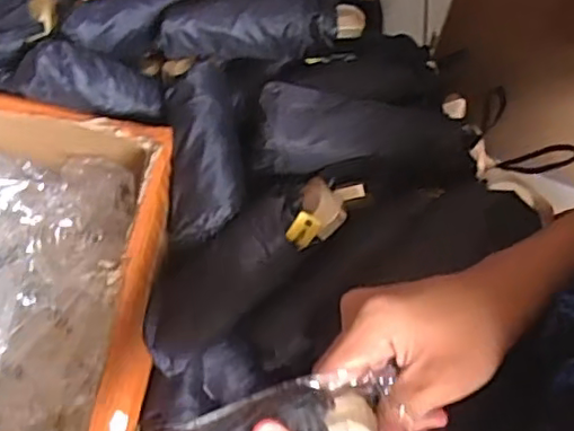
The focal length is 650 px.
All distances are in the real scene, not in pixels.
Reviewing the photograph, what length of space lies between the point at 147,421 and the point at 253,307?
0.122 meters

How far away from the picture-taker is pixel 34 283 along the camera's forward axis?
0.591 meters

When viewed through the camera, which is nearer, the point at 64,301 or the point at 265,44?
the point at 265,44

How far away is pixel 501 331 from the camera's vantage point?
1.144 feet

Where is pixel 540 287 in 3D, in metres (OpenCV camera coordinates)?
(0.126, 0.035, 0.357)

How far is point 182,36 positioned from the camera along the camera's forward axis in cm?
54.2

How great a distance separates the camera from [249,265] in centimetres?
46.3

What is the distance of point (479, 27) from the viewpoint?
1.899ft

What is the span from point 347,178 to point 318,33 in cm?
13.8

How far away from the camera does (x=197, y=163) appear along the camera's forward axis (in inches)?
19.52

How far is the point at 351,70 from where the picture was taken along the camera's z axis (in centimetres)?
55.9

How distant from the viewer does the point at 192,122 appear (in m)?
0.506

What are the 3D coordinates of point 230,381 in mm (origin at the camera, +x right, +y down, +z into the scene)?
(-45, 126, 509)

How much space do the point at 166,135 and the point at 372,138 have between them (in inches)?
6.24

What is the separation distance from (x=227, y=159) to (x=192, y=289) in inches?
4.09

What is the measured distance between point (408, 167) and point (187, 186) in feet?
0.543

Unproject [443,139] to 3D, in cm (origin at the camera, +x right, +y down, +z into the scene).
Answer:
(11.4, -5.8, 50.6)

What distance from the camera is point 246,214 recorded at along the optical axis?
0.478 meters

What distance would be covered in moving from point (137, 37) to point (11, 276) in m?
0.262
